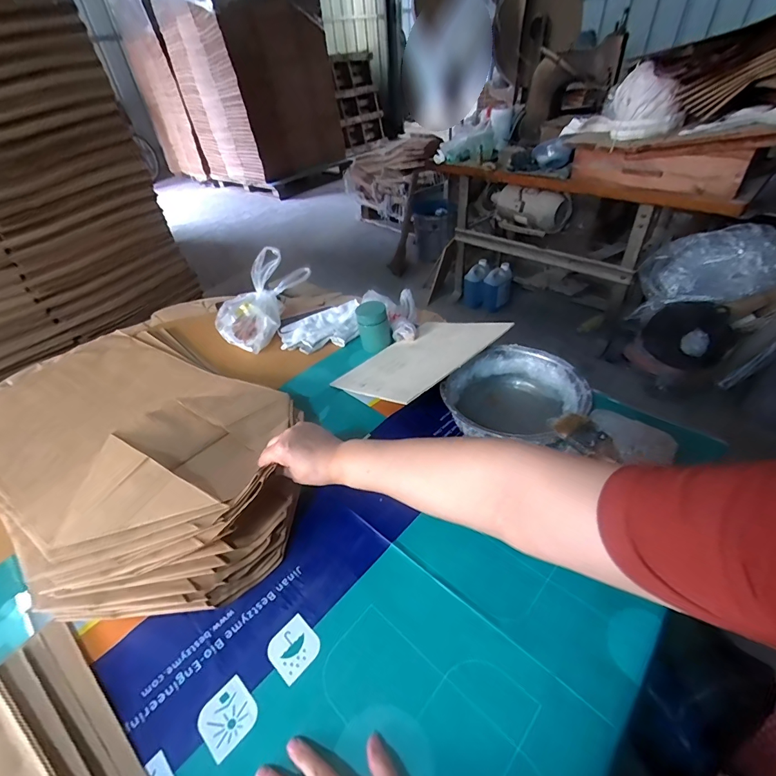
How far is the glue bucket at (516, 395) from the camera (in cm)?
65.1
